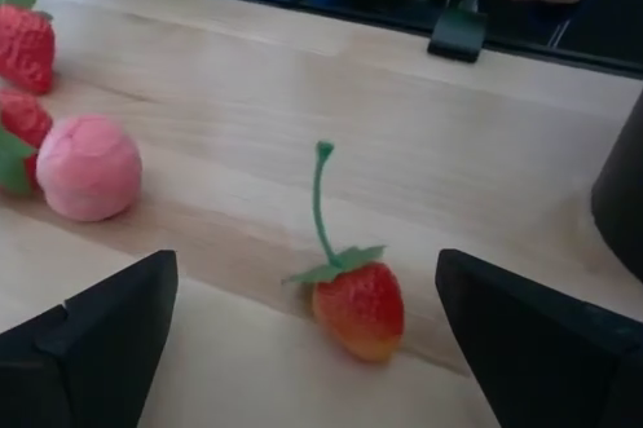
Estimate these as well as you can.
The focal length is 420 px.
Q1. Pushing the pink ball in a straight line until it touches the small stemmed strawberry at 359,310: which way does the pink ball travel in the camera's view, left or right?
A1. Right

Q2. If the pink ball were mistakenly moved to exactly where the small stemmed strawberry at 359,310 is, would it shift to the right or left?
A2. Right

